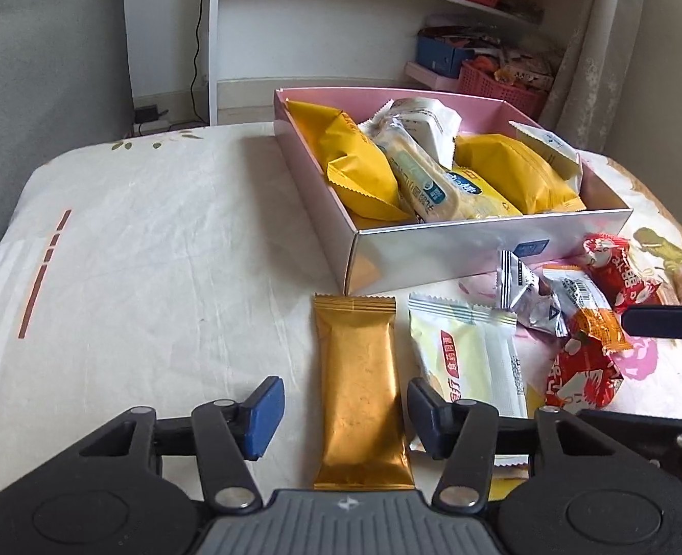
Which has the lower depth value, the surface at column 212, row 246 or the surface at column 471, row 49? surface at column 212, row 246
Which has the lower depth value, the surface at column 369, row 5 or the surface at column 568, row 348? surface at column 568, row 348
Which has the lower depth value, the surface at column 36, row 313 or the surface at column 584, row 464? surface at column 584, row 464
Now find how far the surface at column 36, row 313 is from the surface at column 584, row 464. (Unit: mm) 248
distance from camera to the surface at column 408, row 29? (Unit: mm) 1033
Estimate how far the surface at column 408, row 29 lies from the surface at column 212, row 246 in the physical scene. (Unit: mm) 1171
